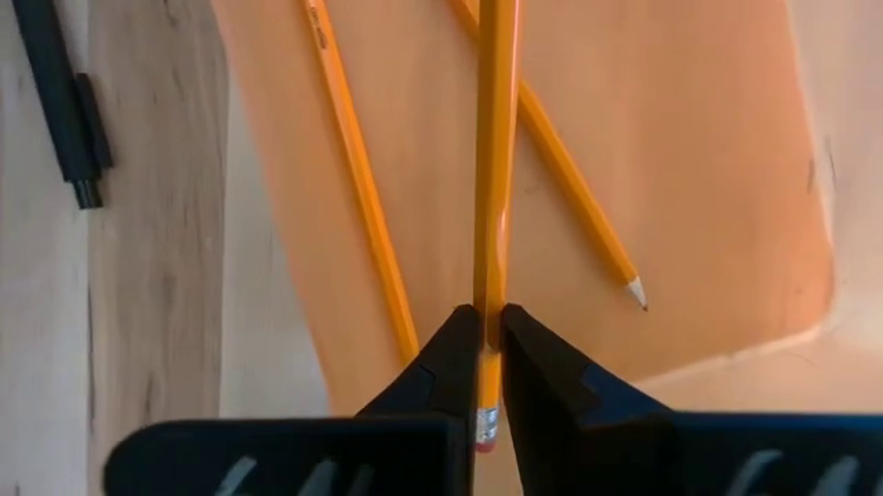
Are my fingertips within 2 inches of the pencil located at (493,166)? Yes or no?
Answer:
yes
